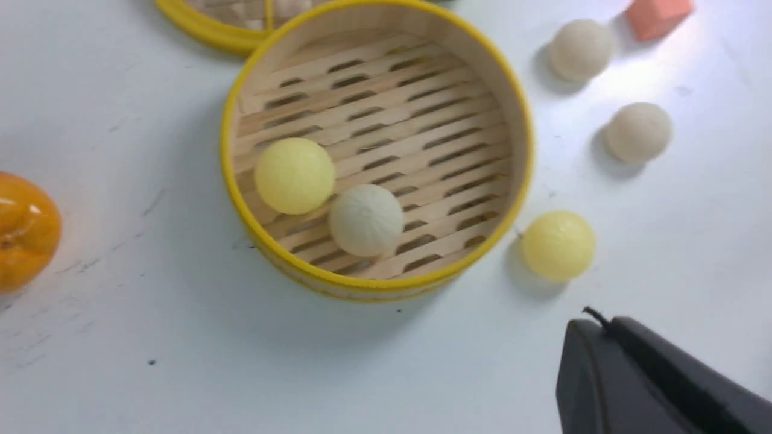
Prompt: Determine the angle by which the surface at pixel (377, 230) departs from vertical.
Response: 62°

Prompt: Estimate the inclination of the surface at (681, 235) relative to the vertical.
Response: 90°

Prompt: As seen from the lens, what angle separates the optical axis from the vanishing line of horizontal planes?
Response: 72°

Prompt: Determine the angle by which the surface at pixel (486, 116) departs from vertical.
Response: 81°

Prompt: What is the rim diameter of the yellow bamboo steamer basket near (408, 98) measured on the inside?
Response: 0.210m

